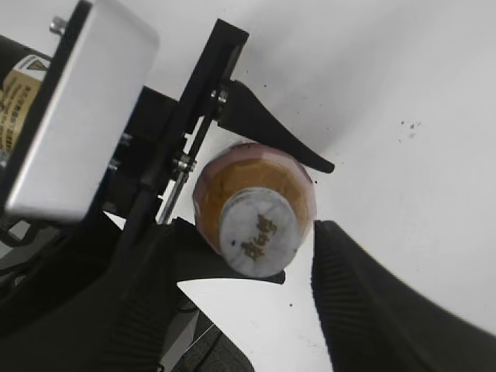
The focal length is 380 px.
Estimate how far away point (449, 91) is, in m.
0.34
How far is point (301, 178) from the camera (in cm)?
18.1
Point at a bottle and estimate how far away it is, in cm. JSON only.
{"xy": [253, 195], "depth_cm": 13.4}
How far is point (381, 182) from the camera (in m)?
0.35
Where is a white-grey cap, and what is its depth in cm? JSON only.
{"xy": [259, 229], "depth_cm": 13.0}
